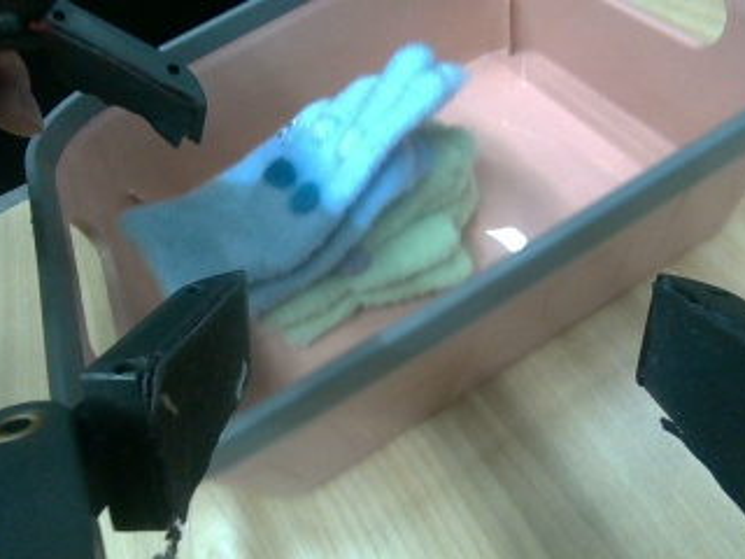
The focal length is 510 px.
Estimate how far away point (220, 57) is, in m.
0.243
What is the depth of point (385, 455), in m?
0.199
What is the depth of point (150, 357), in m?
0.062
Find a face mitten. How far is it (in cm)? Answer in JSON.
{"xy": [250, 224], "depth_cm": 18.0}
